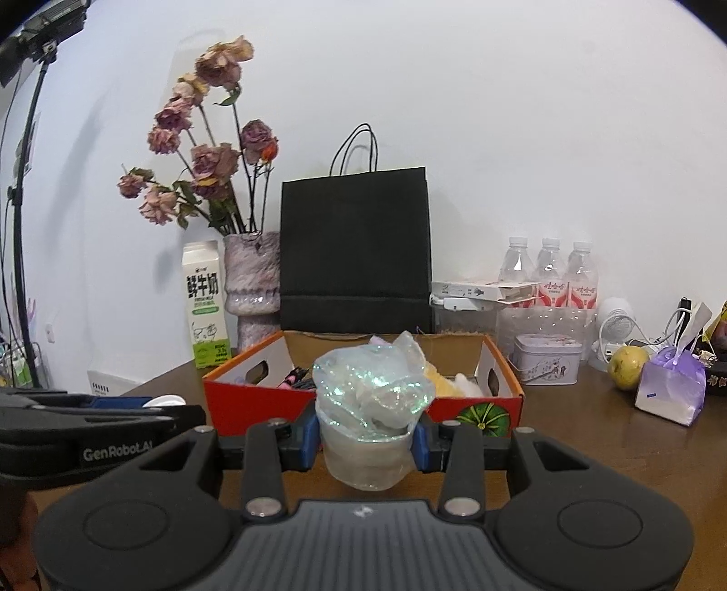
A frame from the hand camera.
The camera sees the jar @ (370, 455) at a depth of 114 mm.
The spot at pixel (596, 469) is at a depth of 60 mm.
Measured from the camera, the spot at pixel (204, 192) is 484 mm away.
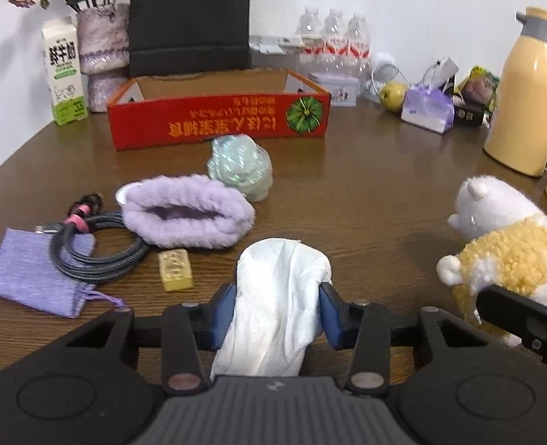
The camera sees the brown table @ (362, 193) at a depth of 346 mm.
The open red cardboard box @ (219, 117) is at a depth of 426 mm.
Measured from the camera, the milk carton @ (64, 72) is 491 mm away.
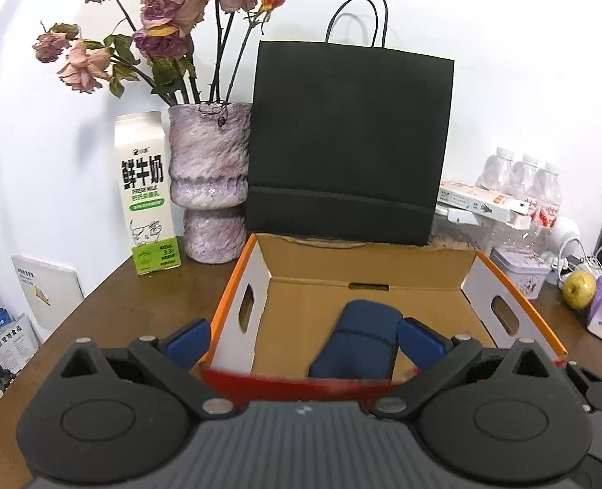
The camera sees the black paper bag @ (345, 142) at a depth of 357 mm.
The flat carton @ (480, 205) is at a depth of 355 mm.
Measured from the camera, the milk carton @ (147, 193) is 367 mm away.
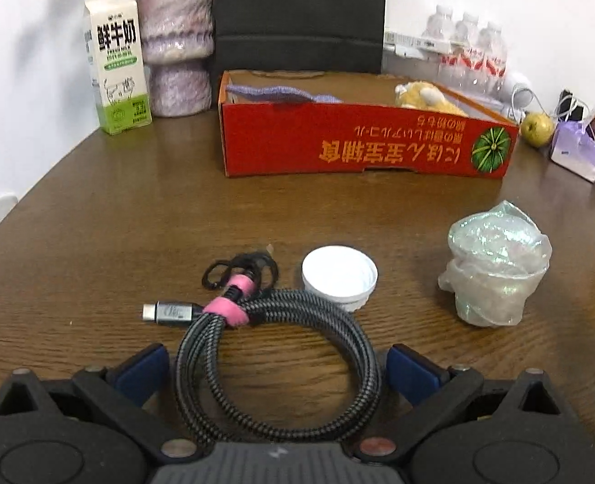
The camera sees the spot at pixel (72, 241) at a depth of 229 mm.
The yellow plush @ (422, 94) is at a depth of 324 mm.
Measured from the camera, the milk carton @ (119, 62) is 399 mm away.
